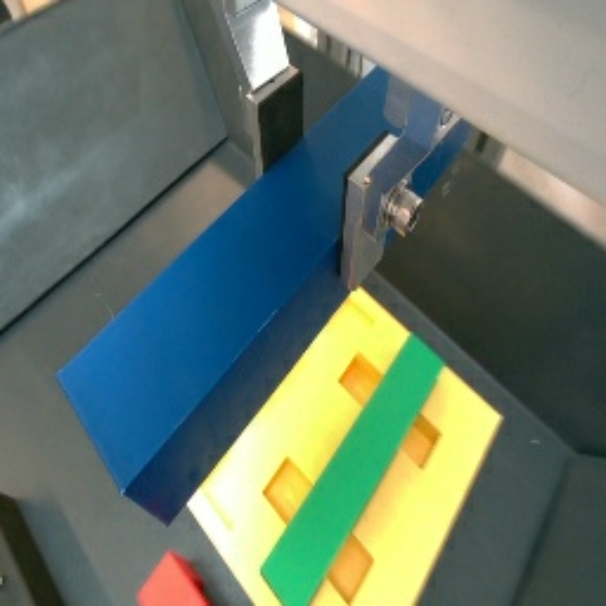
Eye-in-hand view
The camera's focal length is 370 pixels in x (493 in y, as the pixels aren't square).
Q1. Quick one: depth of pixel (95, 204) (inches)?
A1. 18.6 inches, roughly.

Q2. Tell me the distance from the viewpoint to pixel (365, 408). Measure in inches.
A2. Its depth is about 12.2 inches.

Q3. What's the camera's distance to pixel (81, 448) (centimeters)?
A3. Roughly 37.5 centimeters from the viewpoint.

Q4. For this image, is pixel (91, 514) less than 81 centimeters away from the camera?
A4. yes

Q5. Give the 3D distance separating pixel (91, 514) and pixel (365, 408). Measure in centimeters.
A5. ~27.1 centimeters

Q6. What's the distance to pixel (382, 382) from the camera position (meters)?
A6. Somewhere near 0.319 meters.

